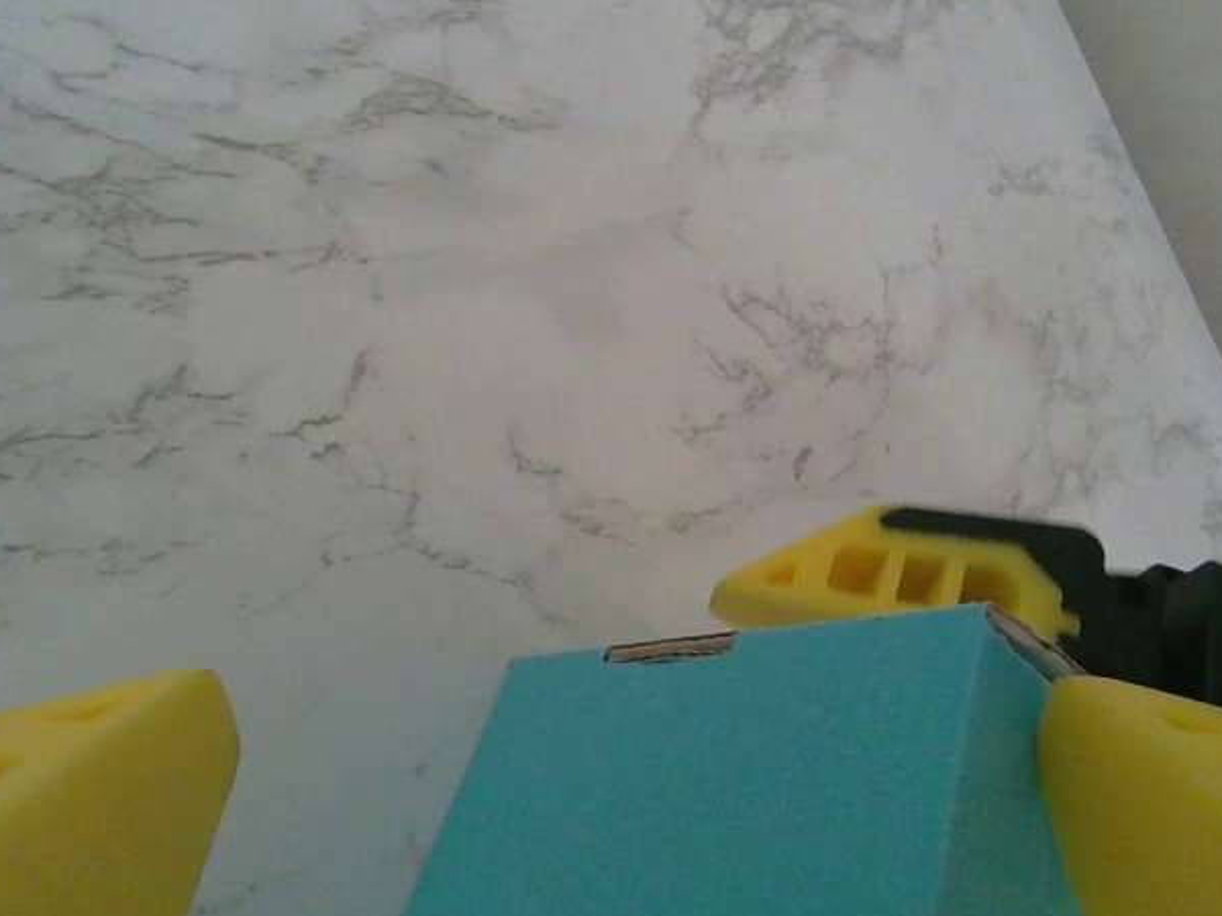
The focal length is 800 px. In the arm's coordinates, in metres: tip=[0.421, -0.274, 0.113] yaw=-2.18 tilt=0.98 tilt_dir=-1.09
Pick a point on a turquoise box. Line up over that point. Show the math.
Turquoise box: pixel (751, 800)
Spot straight below the gripper: (372, 718)
Offset right in the picture ≈ 0.022 m
Offset up in the picture ≈ -0.010 m
Picture right, in the arm's axes = (cos(yaw), sin(yaw)) = (cos(-2.18), sin(-2.18)) = (-0.572, -0.820)
Picture up, in the arm's axes = (-sin(yaw), cos(yaw)) = (0.820, -0.572)
Move = offset right × picture right + offset up × picture up = 0.022 × (-0.572, -0.820) + (-0.010) × (0.820, -0.572) = (-0.021, -0.012) m
New position = tip + move = (0.421, -0.274) + (-0.021, -0.012) = (0.400, -0.286) m
Distance to move = √((-0.021)² + (-0.012)²) = 0.024 m
Lined up before the move (within 0.02 m)? 0.024 ≥ 0.02, so no
